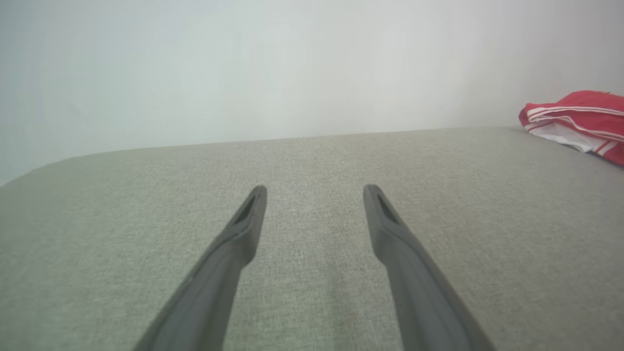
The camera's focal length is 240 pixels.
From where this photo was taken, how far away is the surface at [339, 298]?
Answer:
0.145 m, roughly.
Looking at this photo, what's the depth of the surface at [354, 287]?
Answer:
That's 0.151 m.
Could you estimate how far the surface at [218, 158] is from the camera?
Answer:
About 0.301 m from the camera.
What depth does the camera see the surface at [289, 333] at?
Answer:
Depth: 0.130 m.
